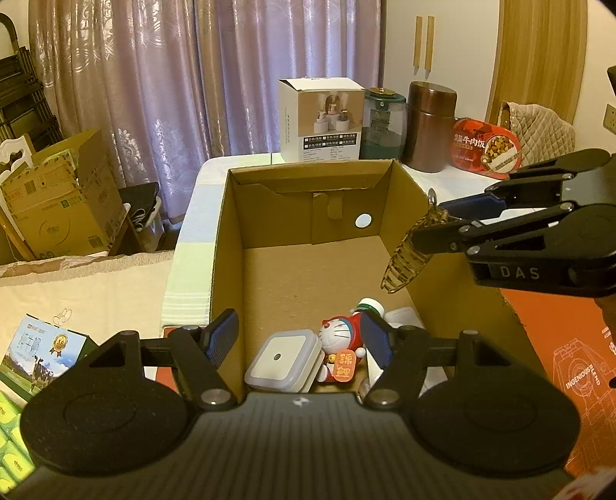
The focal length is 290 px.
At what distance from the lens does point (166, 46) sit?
101.3 centimetres

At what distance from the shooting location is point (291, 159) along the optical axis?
0.559 metres

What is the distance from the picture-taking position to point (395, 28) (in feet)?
3.166

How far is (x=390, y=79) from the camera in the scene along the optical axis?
1161mm

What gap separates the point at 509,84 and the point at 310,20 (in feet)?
3.081

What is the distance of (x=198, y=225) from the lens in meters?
0.449

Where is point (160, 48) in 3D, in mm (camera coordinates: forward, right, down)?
(1009, -669, -931)

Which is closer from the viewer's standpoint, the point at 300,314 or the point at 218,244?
the point at 218,244

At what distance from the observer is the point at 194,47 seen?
40.74 inches

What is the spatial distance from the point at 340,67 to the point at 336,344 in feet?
4.431

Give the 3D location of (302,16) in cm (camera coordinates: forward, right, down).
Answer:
(102.5, 0.8, -105.4)

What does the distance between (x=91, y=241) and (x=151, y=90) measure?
81.7 cm

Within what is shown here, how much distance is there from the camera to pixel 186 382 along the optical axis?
0.213 feet

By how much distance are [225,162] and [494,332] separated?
600mm

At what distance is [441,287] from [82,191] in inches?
38.56

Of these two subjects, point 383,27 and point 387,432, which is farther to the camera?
point 383,27

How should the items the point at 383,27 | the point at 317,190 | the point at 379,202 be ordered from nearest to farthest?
the point at 317,190 < the point at 379,202 < the point at 383,27

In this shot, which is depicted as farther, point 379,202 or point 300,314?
point 379,202

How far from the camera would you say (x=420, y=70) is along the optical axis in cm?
89.2

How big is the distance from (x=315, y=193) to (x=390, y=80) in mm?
1149

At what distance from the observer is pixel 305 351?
237 millimetres

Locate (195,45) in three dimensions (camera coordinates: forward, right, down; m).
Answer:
(1.027, -0.490, -0.919)

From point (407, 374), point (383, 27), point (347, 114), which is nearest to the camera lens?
point (407, 374)
